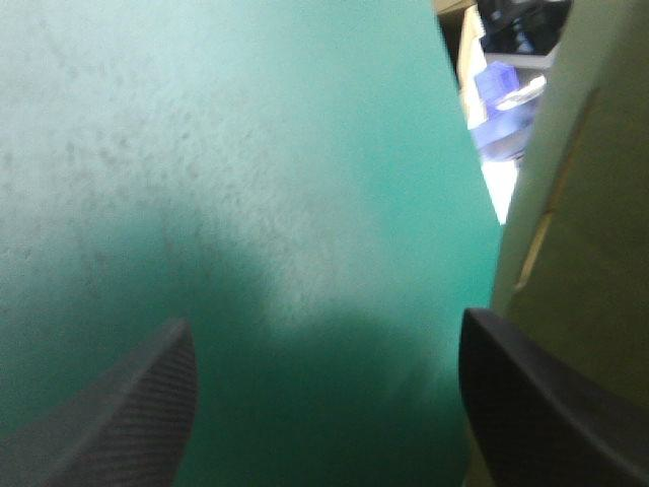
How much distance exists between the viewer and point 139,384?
0.089 metres

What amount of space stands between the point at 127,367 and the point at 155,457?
0.059 ft

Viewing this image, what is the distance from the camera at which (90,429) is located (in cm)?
7.4

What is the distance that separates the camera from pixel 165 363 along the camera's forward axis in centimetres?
10.0

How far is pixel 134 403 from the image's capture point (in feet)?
0.283

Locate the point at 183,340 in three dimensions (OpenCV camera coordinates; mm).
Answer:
(-30, 27, 110)

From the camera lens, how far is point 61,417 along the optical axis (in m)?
0.078

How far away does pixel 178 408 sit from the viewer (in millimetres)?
107

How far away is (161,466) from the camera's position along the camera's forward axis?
9.8 centimetres

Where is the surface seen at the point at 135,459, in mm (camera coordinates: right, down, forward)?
(-31, 41, 86)

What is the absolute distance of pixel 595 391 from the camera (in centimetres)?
8.1

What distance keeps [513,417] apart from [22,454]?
0.078m

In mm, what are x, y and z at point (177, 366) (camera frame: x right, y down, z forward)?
(-30, 31, 106)

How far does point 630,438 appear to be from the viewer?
6.6 centimetres
